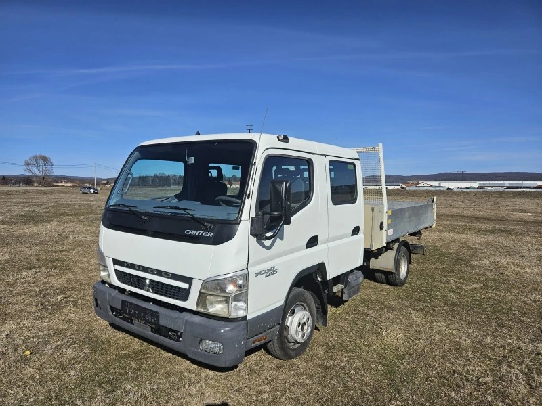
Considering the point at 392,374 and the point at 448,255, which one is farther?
the point at 448,255

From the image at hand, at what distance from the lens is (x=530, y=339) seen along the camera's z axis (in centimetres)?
456

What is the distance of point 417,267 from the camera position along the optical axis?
8.37 metres

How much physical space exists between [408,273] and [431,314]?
230 cm

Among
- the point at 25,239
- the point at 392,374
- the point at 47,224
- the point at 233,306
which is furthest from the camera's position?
the point at 47,224

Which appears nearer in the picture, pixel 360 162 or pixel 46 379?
pixel 46 379

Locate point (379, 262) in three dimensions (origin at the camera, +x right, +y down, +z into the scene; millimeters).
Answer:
(2009, 1115, 6488)

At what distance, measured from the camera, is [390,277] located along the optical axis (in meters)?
6.71

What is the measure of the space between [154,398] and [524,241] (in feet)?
41.2

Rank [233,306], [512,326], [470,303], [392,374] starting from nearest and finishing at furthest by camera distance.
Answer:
[233,306], [392,374], [512,326], [470,303]

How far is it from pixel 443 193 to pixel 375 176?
47.1m

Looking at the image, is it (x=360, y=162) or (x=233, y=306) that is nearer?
(x=233, y=306)

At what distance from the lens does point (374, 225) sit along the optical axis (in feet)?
18.2

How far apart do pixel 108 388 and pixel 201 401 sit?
3.11 feet

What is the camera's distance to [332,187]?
4.34 metres

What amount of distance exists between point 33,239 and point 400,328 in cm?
1132

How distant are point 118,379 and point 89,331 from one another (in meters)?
1.34

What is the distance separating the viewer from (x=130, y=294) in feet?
12.0

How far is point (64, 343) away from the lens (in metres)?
4.22

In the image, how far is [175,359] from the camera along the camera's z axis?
153 inches

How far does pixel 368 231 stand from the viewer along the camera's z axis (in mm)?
5531

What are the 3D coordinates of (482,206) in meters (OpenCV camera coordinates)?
(16.93, 0.24, 27.91)

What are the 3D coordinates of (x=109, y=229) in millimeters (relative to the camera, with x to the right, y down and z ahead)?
(-1746, 289, 3771)
